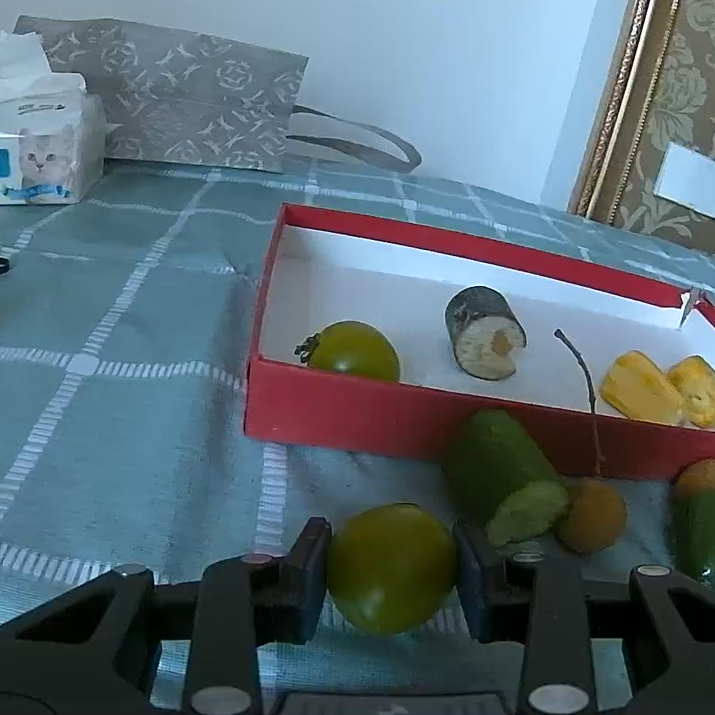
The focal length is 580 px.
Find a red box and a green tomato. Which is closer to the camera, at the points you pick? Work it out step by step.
Red box: at (330, 265), depth ~ 34.6 cm
Green tomato: at (390, 557), depth ~ 12.6 cm
Comparison: 12.6 < 34.6
Closer to the camera: green tomato
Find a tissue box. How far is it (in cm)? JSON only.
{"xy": [27, 151], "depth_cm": 31.8}
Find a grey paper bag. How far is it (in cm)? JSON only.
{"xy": [185, 95], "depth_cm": 44.1}
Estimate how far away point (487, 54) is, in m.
0.713
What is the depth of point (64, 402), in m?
0.194
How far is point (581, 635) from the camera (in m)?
0.074
